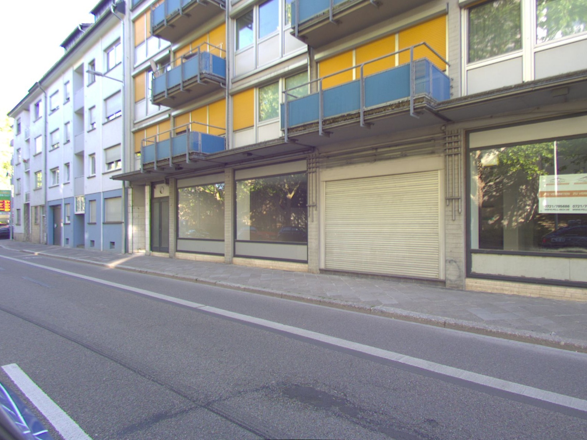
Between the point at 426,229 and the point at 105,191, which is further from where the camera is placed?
the point at 105,191

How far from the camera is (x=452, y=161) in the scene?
25.8ft

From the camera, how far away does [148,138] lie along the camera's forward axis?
58.0 feet

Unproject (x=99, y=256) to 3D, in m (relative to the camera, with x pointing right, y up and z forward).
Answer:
(-9.80, -1.79, 18.73)

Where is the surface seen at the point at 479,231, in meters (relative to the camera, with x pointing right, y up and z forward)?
(4.16, -0.25, 8.09)

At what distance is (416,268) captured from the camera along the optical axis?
27.9 ft

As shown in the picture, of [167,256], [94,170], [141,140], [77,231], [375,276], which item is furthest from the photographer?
[77,231]

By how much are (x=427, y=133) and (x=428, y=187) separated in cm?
119

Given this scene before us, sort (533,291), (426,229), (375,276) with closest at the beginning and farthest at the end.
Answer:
(533,291) < (426,229) < (375,276)

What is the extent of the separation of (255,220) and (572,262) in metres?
14.5

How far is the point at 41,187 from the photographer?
1187 inches

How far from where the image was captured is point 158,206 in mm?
16925

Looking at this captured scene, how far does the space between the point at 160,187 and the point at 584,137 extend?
1537cm

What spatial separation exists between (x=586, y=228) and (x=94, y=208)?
26585mm

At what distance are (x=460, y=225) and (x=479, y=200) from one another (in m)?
0.87

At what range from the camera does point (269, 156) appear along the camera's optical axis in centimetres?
1177

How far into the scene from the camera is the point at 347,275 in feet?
32.0

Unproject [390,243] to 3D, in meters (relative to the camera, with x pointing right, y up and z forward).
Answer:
(2.41, -0.57, 8.97)

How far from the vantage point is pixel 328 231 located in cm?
1028

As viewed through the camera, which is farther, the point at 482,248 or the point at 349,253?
the point at 349,253

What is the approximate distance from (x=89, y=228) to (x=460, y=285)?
72.4 ft

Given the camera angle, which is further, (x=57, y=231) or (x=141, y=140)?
(x=57, y=231)

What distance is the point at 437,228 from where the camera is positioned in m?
8.16
